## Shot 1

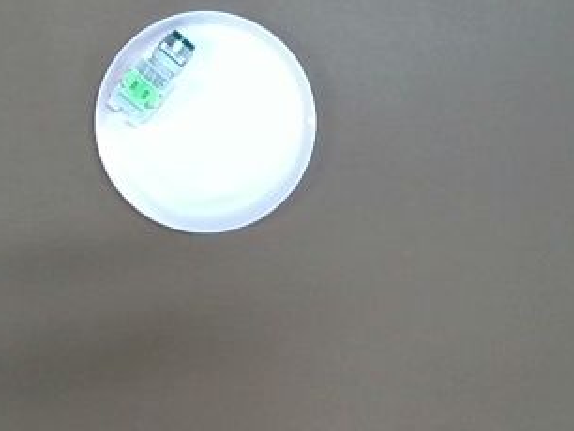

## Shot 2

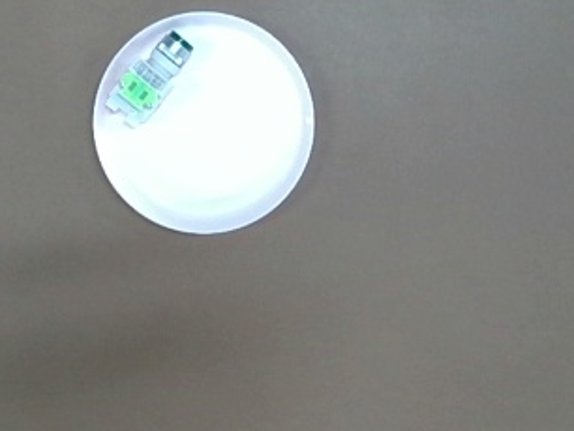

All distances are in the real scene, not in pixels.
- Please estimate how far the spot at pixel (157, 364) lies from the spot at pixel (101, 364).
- Approx. 4.9 cm.
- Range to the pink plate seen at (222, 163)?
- Approx. 61.9 cm.
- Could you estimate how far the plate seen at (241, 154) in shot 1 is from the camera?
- Approx. 61.8 cm.
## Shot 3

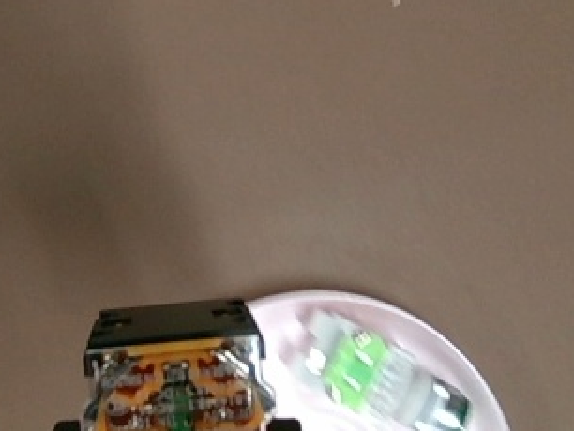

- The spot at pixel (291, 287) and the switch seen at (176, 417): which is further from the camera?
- The spot at pixel (291, 287).
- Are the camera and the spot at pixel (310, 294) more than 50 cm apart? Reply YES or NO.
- NO.
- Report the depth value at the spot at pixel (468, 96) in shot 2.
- Approx. 62.9 cm.
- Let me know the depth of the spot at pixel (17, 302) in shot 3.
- Approx. 34.5 cm.
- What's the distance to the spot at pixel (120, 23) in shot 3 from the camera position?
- Approx. 35.3 cm.
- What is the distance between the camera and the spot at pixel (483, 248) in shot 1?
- Approx. 64.8 cm.
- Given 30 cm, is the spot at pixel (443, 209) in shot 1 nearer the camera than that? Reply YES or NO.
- NO.
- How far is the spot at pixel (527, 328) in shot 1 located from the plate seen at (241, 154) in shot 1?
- Approx. 29.6 cm.
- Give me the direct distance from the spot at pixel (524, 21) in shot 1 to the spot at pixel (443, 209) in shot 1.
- Approx. 17.1 cm.
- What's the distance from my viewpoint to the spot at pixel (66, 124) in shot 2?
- Approx. 60.8 cm.
